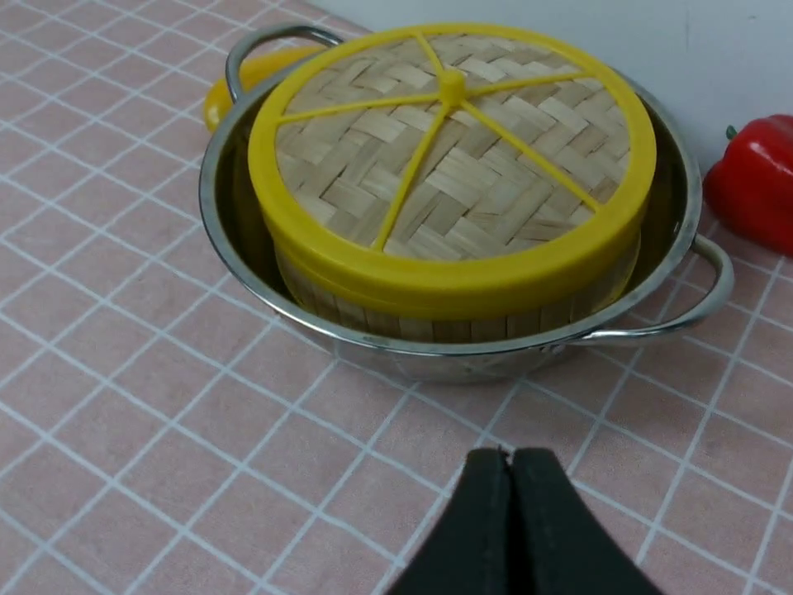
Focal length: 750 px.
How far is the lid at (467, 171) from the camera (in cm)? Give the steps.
Physical size: about 21.4 cm
Opposite edges: (250, 171), (652, 171)
Size in pixels = 652 - 250 = 402 px
Depth = focal length * physical size / size in pixels = 750 * 21.4 / 402 = 39.9 cm
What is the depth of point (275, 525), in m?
0.368
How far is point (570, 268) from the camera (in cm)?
36.5
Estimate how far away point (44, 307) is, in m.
0.464
